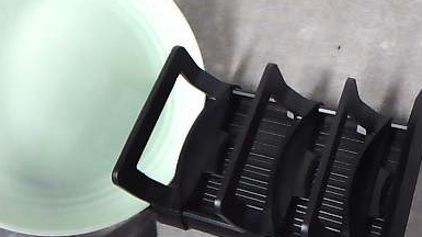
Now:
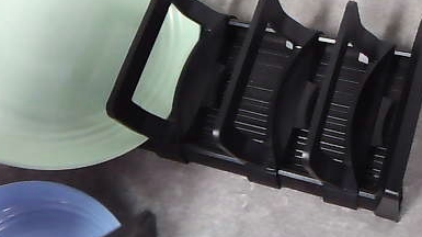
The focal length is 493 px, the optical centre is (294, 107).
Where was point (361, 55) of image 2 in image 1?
[359, 126]
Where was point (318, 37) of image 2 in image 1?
[318, 108]
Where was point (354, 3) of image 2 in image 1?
[353, 80]
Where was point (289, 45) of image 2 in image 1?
[290, 115]
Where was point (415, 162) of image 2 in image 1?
[412, 234]
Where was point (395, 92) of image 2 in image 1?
[392, 163]
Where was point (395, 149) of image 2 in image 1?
[392, 220]
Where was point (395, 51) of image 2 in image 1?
[391, 123]
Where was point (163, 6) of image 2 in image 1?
[172, 76]
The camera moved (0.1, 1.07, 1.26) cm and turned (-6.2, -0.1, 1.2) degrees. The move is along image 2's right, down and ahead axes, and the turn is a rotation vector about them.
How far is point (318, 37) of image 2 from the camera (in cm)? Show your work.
Same point in image 1: (318, 108)
Lens distortion: small
Without the rotation = (318, 108) rotated by (6.2, 0.1, -1.2) degrees = (318, 54)
Shift in y = 54 - 37 = 17 px
Pixels from centre = 54 - 107 = -53 px
Depth = (focal length * move down - pixels from centre * move ahead) / shift = (493 * 1.07 - (-53) * 1.26) / 17 = (527.51 - (-66.78)) / 17 = 594.29 / 17 = 35.0 cm
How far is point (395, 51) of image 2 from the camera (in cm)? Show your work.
Same point in image 1: (391, 123)
Lens distortion: small
Without the rotation = (391, 123) rotated by (6.2, 0.1, -1.2) degrees = (392, 68)
Shift in y = 68 - 51 = 17 px
Pixels from centre = 68 - 107 = -39 px
Depth = (focal length * move down - pixels from centre * move ahead) / shift = (493 * 1.07 - (-39) * 1.26) / 17 = (527.51 - (-49.14)) / 17 = 576.65 / 17 = 33.9 cm
